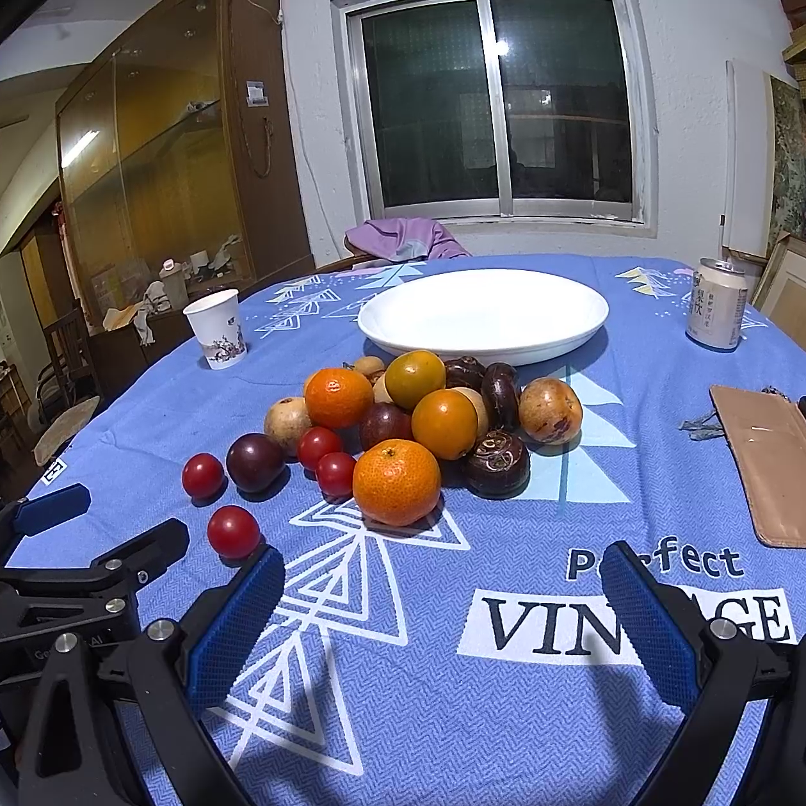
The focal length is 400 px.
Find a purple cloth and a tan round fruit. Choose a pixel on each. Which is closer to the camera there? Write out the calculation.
Purple cloth: at (397, 239), depth: about 115.8 cm
Tan round fruit: at (550, 413), depth: about 22.9 cm
Compare the depths: 22.9 < 115.8
Answer: tan round fruit
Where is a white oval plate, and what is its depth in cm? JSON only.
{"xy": [518, 317], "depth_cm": 41.5}
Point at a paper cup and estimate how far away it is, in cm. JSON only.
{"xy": [212, 317], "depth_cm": 38.2}
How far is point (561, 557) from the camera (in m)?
0.181
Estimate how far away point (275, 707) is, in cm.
12.3
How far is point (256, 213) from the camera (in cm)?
108.7
